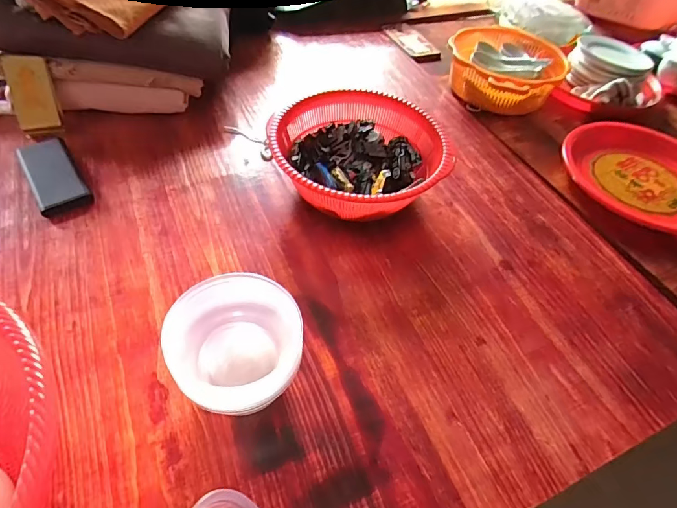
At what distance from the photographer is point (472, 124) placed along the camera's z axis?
0.772 metres

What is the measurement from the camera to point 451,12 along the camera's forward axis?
1052 millimetres

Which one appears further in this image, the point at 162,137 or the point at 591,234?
the point at 162,137

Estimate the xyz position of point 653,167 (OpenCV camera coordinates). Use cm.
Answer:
(51.8, -14.2, 70.8)

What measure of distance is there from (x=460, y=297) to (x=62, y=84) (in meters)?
0.671

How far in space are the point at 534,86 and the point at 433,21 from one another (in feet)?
1.423

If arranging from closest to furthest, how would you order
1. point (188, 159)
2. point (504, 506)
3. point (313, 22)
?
point (504, 506) < point (188, 159) < point (313, 22)

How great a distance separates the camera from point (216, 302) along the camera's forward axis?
1.252 ft

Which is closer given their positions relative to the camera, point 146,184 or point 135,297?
point 135,297

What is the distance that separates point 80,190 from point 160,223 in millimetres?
125

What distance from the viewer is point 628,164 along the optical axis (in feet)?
2.330

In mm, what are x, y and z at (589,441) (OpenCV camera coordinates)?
(250, 187, 429)

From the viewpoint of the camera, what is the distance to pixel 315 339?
47.7 centimetres

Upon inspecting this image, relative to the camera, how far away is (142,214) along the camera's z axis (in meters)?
0.574

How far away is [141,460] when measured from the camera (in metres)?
0.386

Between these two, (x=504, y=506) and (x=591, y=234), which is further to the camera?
(x=591, y=234)

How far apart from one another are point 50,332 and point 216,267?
0.183 m

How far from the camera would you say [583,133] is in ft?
2.295

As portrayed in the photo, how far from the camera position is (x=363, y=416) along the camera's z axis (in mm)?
428

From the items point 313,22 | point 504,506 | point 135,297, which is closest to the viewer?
point 504,506

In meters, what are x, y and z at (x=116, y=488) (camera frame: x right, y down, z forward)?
(-0.191, 0.202, 0.371)

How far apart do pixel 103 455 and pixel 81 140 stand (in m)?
0.481

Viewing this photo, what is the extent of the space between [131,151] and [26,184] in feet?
0.467
